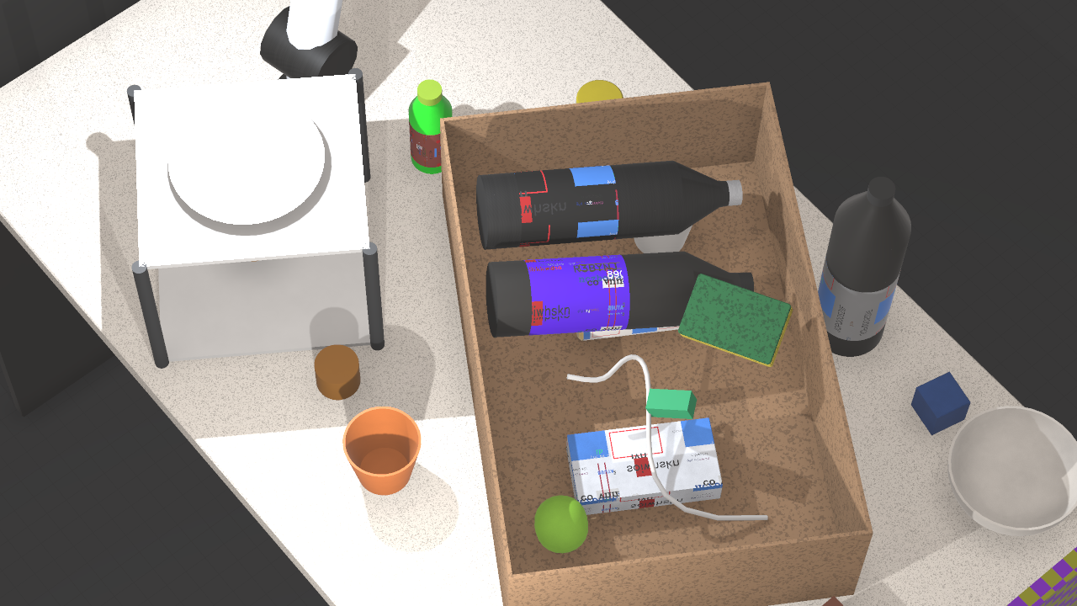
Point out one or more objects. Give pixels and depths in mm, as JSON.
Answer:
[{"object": "bottle", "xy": [596, 203], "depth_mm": 2928}]

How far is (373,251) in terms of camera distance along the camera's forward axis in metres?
2.836

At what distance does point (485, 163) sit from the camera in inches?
121.45

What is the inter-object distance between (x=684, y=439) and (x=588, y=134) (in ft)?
1.320

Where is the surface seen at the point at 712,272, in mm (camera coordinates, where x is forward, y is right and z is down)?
(2945, 204, -36)

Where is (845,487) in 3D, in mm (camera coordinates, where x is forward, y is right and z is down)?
(2835, 346, 208)

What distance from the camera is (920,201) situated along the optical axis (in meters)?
4.065

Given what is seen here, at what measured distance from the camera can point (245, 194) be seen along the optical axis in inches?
112.86

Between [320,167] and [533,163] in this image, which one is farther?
[533,163]

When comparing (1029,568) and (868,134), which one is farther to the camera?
(868,134)

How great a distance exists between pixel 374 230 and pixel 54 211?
39.8 centimetres

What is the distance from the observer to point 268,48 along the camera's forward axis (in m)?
3.066

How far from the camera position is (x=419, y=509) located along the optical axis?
9.597 ft

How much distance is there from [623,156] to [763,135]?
0.176m

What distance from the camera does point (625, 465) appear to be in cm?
291.4

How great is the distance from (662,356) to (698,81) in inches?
48.51

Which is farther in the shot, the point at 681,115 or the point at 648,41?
the point at 648,41

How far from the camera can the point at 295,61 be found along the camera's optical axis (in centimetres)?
305.2
